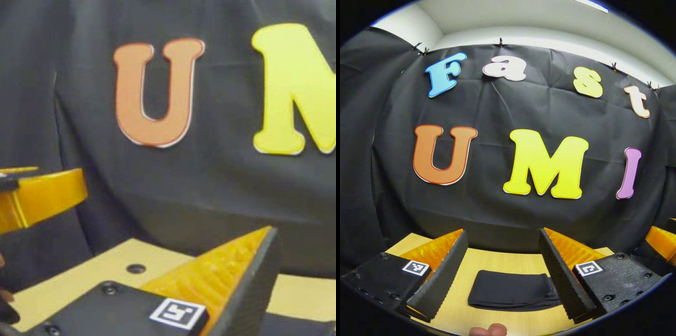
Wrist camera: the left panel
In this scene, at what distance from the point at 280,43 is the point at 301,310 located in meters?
0.657

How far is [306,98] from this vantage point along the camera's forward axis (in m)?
0.574

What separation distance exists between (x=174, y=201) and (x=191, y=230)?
9.6cm

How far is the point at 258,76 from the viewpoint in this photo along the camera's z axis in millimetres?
641

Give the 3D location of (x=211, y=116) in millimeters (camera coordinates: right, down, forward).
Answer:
(101, -133, 729)

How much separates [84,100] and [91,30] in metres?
0.246

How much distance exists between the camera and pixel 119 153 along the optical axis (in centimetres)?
95.8

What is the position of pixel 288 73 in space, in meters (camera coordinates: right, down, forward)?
(0.241, -0.221, 0.590)

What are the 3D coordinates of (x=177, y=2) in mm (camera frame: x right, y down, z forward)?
(-19, -467, 750)

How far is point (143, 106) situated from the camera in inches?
34.05

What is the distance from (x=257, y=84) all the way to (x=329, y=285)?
0.558 meters

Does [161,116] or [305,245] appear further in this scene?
[161,116]

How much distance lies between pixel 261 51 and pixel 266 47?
1.3cm

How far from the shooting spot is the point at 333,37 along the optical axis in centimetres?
51.7

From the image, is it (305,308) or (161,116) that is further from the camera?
(161,116)

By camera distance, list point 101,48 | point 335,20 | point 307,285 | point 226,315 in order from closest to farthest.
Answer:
point 226,315, point 335,20, point 307,285, point 101,48

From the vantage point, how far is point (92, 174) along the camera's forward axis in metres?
1.067

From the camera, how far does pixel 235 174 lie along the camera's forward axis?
2.350 ft

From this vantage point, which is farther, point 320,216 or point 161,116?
point 161,116

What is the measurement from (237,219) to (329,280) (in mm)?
279

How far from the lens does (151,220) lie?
3.068ft

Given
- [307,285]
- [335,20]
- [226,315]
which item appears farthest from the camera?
[307,285]

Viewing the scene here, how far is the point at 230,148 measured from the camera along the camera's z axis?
2.329ft
